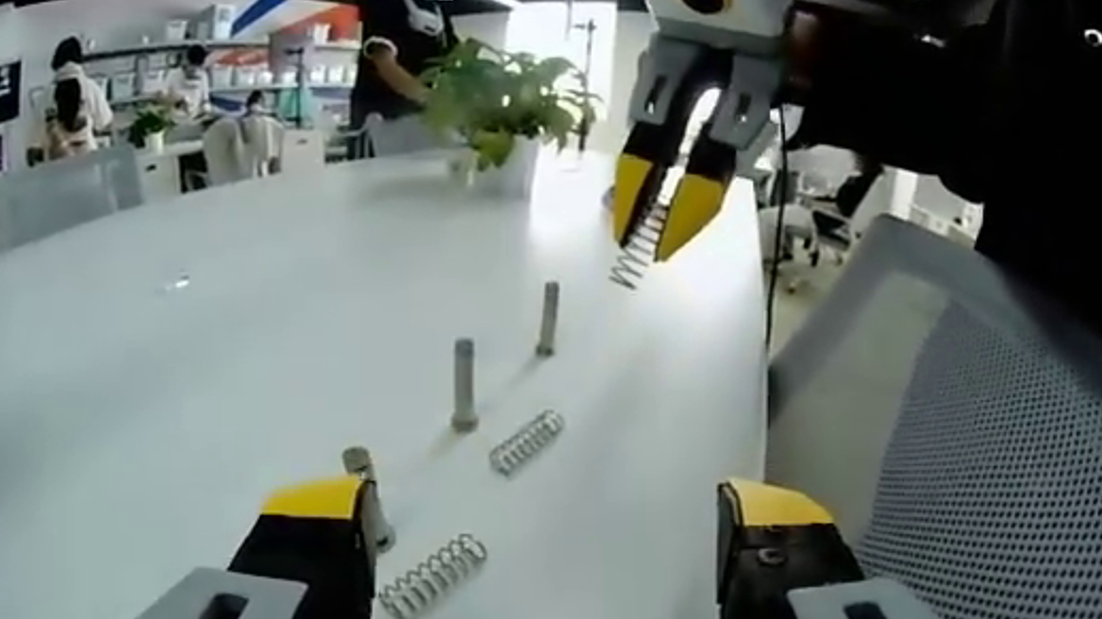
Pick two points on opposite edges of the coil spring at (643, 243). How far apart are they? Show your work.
Physical span ≈ 4.9 cm
Edges: (620, 283), (667, 204)
Apparent span = √((667 − 620)² + (283 − 204)²) = 92 px
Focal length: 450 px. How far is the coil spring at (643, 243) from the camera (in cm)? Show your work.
Distance = focal length × physical span / apparent span = 450 × 4.9 / 92 = 24.0 cm
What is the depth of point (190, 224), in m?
0.591
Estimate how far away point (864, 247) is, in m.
0.309
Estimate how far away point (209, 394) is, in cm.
23.7
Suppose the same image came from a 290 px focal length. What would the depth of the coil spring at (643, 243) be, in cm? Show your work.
Distance = focal length × physical span / apparent span = 290 × 4.9 / 92 = 15.4 cm
